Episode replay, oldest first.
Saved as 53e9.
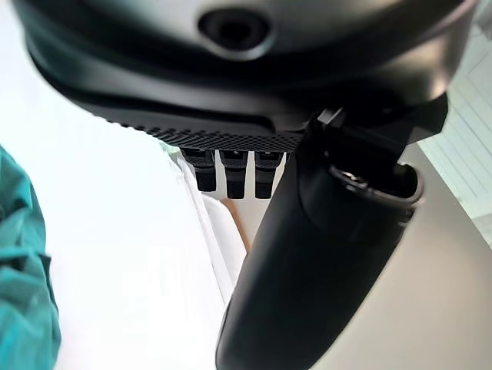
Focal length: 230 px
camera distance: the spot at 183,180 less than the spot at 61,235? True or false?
False
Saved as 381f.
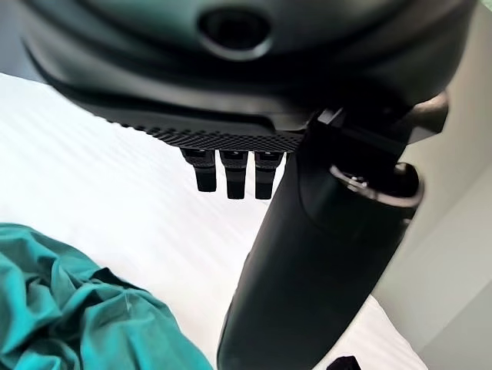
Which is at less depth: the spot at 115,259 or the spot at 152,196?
spot at 115,259
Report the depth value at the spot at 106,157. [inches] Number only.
19.2
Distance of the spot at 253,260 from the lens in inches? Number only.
3.0
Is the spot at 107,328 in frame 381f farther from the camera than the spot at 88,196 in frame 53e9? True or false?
False
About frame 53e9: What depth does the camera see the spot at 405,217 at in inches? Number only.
2.2
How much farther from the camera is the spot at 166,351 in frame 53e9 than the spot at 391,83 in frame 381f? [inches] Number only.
13.0
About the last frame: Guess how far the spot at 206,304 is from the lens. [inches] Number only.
12.1
